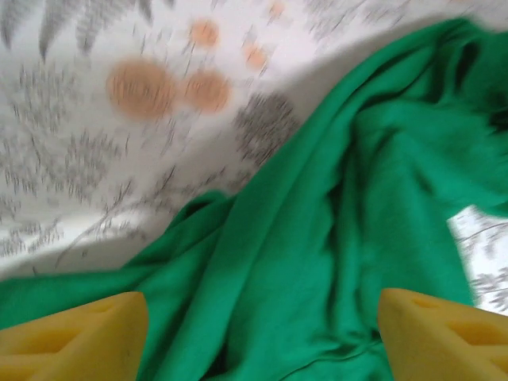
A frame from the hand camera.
By how much should the gripper move forward to bring its tips level with the green cloth at (263, 279), in cm?
=> 4.6 cm
Is the closest approach of the TCP's axis to the green cloth at (263, 279) within 2 cm?
=> No
